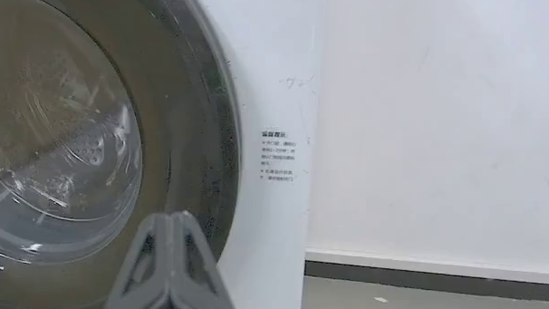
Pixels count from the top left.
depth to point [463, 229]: 0.984 m
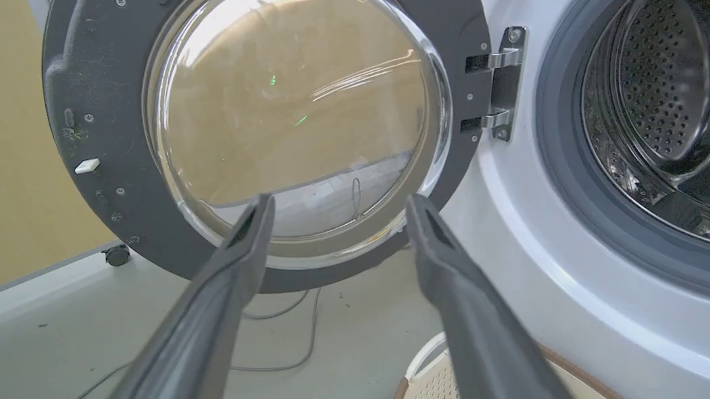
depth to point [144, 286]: 0.829 m
